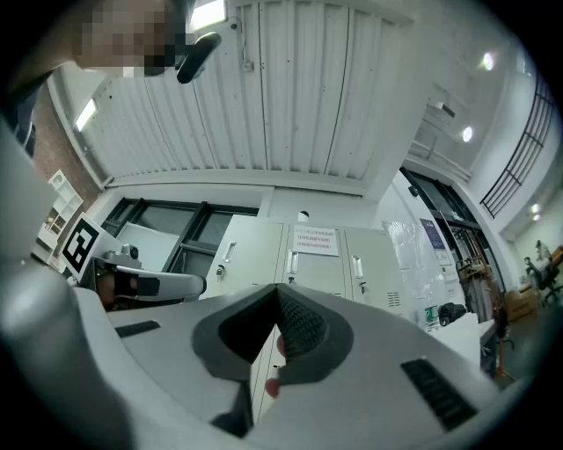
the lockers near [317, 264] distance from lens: 0.55m.
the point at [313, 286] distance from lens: 0.49m.
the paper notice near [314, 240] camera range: 0.62m.
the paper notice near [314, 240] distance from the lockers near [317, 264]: 0.12m.
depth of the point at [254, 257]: 0.57m.
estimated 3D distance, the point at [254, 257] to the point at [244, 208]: 1.36m.
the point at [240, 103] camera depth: 1.03m.
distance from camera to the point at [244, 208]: 1.83m.
